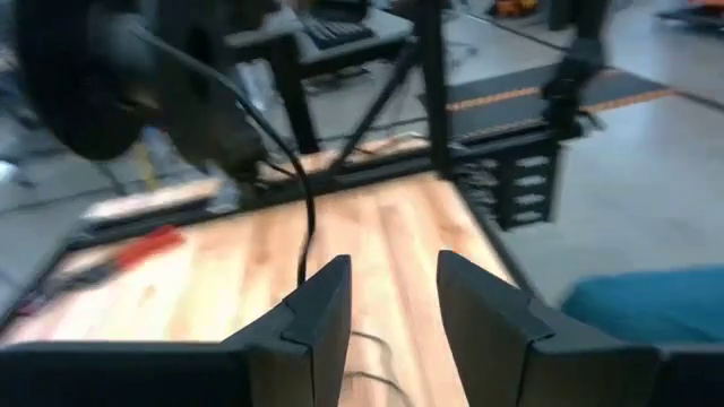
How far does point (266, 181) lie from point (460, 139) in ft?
1.311

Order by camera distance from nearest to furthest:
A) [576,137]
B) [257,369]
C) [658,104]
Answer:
[257,369], [576,137], [658,104]

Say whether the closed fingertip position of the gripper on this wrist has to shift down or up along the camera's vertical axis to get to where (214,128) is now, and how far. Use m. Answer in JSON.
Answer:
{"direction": "up", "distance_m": 0.049}

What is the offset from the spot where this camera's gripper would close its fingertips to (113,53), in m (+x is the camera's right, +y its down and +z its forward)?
(-0.094, -0.070, 0.012)

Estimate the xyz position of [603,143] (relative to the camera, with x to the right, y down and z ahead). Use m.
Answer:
(1.377, -0.370, 2.100)

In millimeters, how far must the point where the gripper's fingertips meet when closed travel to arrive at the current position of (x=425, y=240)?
459

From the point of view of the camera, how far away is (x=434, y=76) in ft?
1.996

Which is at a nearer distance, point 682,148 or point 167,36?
point 167,36

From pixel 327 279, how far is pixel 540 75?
10.993 ft

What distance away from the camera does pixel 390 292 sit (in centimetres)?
49.0

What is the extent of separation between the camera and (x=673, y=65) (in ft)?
9.054

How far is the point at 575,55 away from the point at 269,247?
0.613 meters

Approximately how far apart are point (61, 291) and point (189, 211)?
0.242m

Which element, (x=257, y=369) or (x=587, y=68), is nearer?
(x=257, y=369)

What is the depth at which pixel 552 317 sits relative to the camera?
0.067 metres

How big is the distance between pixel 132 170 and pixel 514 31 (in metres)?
4.120

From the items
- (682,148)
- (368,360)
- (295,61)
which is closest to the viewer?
(368,360)

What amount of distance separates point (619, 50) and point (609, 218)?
245.8 cm

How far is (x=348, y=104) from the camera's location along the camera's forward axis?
3.252 m

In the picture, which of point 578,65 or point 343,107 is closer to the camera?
point 578,65

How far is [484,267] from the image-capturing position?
1.624 ft

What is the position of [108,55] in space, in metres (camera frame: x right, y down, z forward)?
(-0.085, -0.050, 0.120)

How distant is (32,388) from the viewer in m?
0.035

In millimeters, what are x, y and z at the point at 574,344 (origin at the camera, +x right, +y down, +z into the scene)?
(33, 22, 57)

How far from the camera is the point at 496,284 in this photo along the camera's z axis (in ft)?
0.269

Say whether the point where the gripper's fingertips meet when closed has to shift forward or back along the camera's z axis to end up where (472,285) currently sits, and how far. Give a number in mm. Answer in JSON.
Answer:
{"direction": "back", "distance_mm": 28}

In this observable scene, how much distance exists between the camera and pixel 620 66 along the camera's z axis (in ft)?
9.588
